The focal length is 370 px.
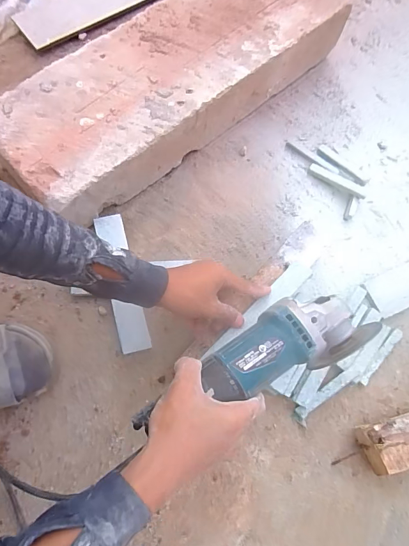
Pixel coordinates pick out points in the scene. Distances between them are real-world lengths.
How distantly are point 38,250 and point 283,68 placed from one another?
0.517m

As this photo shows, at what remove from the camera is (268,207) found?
60.8 centimetres

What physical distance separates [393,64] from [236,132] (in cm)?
35.5

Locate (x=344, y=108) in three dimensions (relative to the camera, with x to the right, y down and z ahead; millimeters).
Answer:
(245, -291, 704)

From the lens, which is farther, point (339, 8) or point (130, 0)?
point (130, 0)

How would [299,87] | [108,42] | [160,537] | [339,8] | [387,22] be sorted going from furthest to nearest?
1. [387,22]
2. [299,87]
3. [339,8]
4. [108,42]
5. [160,537]

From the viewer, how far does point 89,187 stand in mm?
478

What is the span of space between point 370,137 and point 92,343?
0.582 m

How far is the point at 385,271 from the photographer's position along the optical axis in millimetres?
586

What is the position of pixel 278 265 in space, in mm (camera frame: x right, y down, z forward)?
(100, -8, 526)

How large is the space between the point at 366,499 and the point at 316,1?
0.736 metres

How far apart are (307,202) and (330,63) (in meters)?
0.309

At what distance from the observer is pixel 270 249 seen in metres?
0.581

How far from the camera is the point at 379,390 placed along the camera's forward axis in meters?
0.523

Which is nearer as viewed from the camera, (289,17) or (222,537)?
(222,537)

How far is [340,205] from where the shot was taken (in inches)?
24.43

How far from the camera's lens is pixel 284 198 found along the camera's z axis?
617 mm

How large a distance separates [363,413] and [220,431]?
0.285m

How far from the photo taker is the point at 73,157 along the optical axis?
486 mm

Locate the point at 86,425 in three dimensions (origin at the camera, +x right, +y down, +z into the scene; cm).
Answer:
(-15.6, 20.1, 45.7)

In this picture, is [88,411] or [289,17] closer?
[88,411]

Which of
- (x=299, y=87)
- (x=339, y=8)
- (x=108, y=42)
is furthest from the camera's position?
(x=299, y=87)

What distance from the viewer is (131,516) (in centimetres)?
25.0
